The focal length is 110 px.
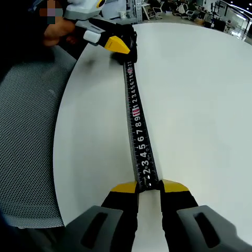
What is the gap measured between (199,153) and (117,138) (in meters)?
0.113

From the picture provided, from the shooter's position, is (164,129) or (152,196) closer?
(152,196)

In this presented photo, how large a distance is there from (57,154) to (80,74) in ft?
0.641

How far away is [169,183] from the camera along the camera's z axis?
0.089 meters

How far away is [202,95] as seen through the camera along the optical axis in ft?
0.502

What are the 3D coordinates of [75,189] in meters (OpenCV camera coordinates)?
(-0.081, 0.093, 0.137)

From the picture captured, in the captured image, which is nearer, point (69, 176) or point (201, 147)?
point (201, 147)

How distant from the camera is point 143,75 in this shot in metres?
0.196

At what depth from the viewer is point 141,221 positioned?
0.101 metres

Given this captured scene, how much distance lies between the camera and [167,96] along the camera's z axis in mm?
165

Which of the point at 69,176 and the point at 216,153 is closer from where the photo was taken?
the point at 216,153

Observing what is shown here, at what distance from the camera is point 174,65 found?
19.6cm

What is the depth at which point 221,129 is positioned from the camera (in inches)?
4.82

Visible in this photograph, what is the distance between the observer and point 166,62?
0.204m

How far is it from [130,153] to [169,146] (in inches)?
2.02

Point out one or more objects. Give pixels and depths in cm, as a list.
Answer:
- shared tape blade (137, 118): 15.0 cm

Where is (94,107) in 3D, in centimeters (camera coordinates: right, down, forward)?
(-5.6, -3.2, 18.8)

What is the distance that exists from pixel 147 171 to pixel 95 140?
8.8cm
